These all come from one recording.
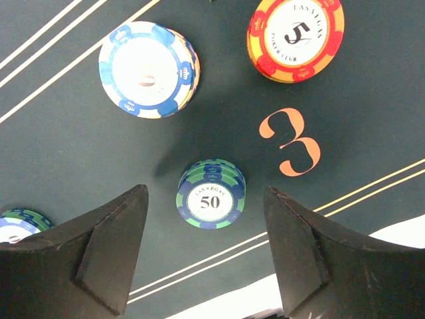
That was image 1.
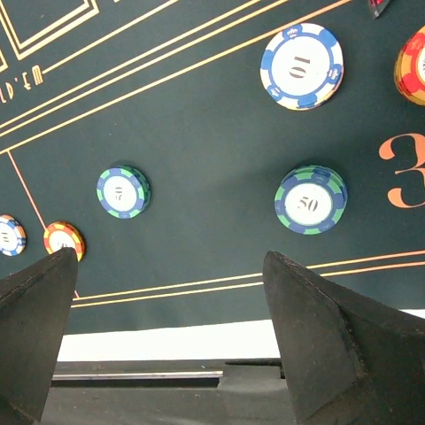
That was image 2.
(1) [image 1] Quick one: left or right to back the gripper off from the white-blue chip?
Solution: Right.
